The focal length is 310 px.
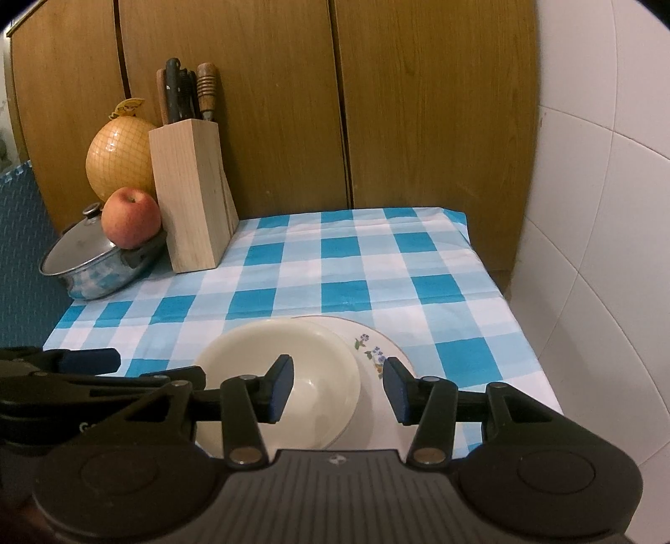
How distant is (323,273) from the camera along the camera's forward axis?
0.40 metres

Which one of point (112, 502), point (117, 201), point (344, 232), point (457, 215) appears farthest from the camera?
point (457, 215)

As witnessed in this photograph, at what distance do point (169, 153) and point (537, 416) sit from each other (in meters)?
0.46

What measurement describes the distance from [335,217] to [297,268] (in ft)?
0.53

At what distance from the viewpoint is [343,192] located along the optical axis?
1.766 ft

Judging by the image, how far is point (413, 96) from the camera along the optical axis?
42.7 centimetres

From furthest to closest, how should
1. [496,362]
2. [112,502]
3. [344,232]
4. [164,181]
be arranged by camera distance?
[344,232]
[164,181]
[496,362]
[112,502]

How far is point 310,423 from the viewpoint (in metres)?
0.20

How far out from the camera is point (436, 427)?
2.62 inches

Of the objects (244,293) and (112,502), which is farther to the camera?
(244,293)

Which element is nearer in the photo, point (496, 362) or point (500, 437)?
point (500, 437)

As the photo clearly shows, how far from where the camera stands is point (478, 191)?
0.53m

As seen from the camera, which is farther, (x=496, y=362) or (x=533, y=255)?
(x=533, y=255)

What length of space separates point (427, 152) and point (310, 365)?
437 mm

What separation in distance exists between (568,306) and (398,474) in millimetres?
561

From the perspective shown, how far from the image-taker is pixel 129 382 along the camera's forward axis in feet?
0.35

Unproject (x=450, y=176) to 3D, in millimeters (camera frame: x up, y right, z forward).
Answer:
(206, 204, 513)

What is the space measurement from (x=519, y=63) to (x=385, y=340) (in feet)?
1.74

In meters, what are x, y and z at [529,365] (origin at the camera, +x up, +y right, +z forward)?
(-0.074, 0.187, 0.259)

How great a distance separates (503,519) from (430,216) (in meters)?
0.52

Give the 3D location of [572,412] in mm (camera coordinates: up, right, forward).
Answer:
(-222, 428, 418)

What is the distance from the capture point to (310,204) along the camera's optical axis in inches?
21.69

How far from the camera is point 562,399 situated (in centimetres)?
45.5
